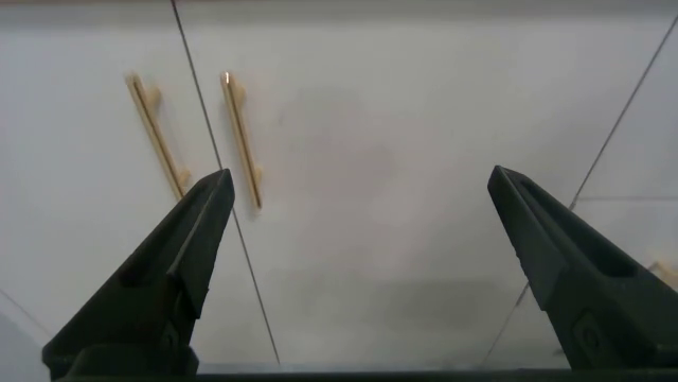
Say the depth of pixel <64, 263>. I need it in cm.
47.8

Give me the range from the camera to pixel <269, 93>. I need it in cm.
30.5

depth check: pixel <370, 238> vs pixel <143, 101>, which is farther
pixel <370, 238>

